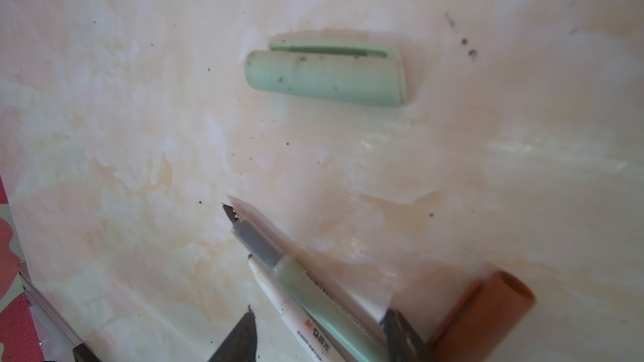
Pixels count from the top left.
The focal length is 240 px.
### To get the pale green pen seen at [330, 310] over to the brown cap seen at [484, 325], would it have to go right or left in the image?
right

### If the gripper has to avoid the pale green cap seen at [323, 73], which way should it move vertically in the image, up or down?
down

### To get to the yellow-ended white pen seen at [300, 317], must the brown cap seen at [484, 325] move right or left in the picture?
left

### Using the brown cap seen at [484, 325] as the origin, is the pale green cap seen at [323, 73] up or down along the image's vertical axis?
up

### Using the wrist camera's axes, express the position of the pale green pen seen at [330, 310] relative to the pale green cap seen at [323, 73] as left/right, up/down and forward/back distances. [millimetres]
right: 3 / down: 82 / forward: 24

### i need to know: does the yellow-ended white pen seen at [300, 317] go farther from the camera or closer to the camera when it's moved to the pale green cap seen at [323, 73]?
closer

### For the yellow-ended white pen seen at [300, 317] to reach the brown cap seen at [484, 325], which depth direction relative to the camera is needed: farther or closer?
closer

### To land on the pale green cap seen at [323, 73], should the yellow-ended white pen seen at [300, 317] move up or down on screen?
up

